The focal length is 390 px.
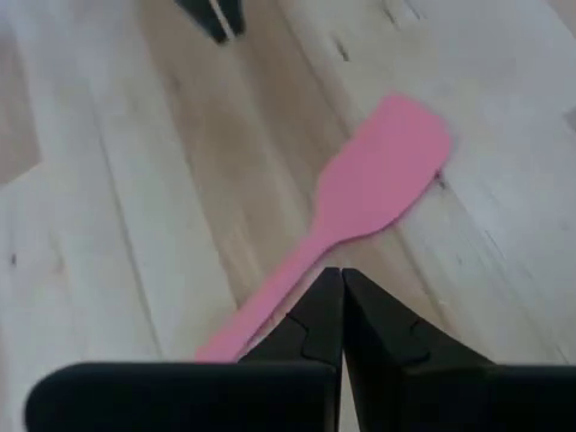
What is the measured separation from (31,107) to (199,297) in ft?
0.57

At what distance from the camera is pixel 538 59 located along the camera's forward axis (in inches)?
5.99

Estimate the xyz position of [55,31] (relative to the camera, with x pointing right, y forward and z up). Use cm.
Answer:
(-15.1, 25.8, 12.0)

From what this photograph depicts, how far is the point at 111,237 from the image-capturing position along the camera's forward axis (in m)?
0.21

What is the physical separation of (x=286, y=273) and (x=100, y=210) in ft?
0.37

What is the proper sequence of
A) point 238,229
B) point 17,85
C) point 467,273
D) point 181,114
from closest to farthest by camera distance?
1. point 467,273
2. point 238,229
3. point 181,114
4. point 17,85

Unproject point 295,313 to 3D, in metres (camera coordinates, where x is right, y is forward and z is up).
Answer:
(0.002, 0.073, -0.018)

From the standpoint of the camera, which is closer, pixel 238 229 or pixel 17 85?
pixel 238 229

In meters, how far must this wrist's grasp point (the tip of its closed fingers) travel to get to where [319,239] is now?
0.06

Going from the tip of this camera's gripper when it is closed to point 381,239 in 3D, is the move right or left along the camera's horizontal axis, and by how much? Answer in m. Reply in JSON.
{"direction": "right", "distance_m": 0.023}

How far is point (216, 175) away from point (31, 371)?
14.3cm

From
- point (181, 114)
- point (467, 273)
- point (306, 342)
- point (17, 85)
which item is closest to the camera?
point (306, 342)

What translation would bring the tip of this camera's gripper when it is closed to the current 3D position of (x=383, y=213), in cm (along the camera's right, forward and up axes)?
(2.4, 5.3, 2.0)

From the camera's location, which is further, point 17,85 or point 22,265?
point 17,85

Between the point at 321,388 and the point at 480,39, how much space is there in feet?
0.58

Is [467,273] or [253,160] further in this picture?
[253,160]

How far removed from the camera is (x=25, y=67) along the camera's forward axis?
10.27 inches

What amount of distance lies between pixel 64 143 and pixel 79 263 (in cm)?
7.5

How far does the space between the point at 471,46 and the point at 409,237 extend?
87 millimetres

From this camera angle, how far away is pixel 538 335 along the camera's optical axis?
134 mm

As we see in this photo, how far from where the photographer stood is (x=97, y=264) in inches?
8.18

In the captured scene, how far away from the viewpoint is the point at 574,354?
0.13 meters

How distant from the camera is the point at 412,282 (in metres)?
0.15

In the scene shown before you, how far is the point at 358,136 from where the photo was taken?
0.17m

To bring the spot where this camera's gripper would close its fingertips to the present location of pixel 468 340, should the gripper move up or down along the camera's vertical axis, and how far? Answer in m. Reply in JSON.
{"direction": "down", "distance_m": 0.028}

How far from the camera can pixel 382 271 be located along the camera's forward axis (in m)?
0.16

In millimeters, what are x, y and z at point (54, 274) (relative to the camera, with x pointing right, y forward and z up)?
(-127, 217, -32)
